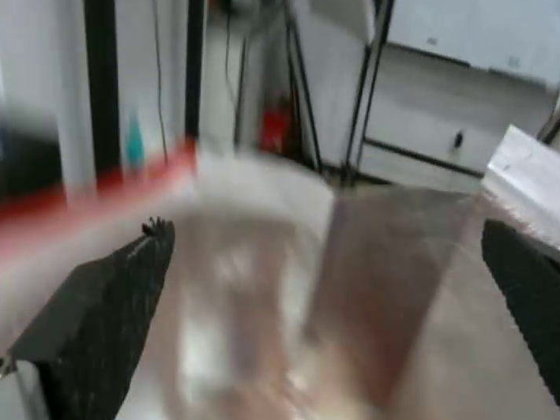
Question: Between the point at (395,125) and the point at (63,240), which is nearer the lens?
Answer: the point at (63,240)

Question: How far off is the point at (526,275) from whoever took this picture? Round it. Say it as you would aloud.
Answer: ten centimetres

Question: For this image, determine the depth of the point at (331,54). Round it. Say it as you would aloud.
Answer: two hundred sixty-nine centimetres

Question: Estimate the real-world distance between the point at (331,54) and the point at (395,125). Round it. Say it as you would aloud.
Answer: sixty-one centimetres

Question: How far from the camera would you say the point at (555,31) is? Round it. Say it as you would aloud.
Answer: two hundred thirty-four centimetres

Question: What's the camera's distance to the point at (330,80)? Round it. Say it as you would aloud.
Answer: two hundred seventy-five centimetres

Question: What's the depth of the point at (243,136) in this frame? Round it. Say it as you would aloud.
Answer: two hundred twenty-five centimetres

